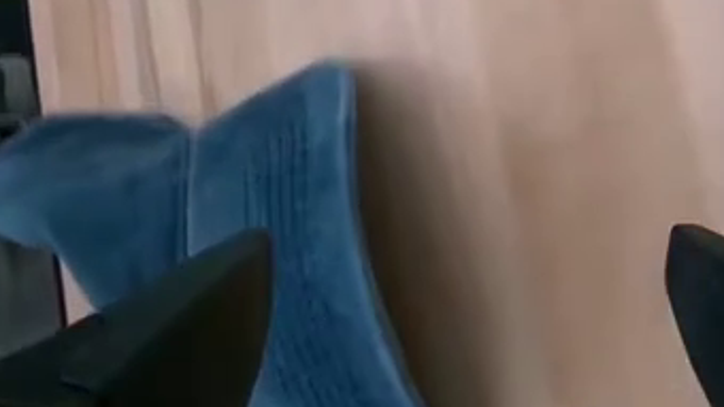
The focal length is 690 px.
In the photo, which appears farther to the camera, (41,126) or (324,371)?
(41,126)

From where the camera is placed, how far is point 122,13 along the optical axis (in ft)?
1.146

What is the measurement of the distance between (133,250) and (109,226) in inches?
0.55

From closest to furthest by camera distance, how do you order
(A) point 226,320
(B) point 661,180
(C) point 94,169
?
(A) point 226,320 < (B) point 661,180 < (C) point 94,169

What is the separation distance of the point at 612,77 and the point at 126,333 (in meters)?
0.114

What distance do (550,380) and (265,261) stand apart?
94 mm

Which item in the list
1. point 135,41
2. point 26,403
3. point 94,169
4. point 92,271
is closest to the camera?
point 26,403

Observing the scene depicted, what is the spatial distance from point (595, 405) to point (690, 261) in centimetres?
7.3

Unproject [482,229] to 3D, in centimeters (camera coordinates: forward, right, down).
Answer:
(17.8, 3.1, 0.6)

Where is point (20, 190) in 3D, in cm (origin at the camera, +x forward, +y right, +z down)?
(25.2, -12.2, -0.5)

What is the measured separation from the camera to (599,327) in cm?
15.5

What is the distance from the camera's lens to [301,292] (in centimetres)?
17.3

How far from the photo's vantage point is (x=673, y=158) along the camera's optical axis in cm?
13.6

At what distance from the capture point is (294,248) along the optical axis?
0.577 ft

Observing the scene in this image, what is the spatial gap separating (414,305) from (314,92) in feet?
0.222

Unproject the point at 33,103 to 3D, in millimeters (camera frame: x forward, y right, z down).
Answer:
(468, -222, -68)

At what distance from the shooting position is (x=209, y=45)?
0.281 metres

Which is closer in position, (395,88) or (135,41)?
(395,88)

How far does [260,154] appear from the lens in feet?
0.648

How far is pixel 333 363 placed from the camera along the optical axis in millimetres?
171

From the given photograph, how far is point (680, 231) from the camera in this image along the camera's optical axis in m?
0.100

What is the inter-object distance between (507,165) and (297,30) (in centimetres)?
10.0

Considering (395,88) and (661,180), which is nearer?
(661,180)
